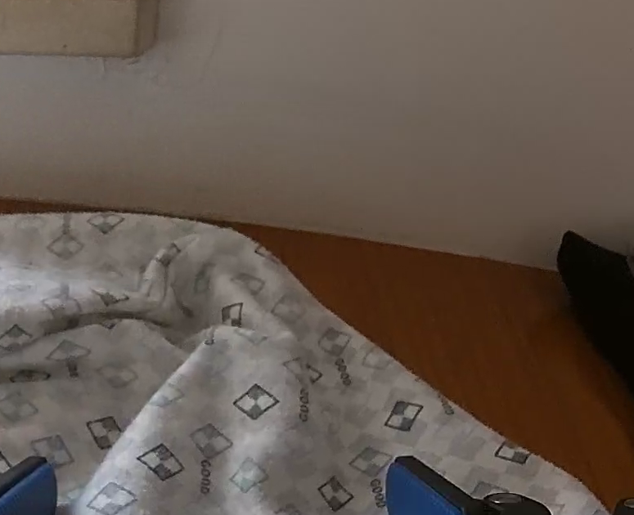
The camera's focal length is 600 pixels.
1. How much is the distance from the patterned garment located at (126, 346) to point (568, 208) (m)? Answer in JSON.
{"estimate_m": 0.215}
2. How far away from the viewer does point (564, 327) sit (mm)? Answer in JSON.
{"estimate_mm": 267}
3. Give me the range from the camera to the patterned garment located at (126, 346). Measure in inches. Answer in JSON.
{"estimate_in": 6.7}
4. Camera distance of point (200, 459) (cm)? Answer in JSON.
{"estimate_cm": 14.3}
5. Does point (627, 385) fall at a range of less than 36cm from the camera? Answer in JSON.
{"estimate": true}
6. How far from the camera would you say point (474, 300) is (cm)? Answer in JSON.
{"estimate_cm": 27.0}
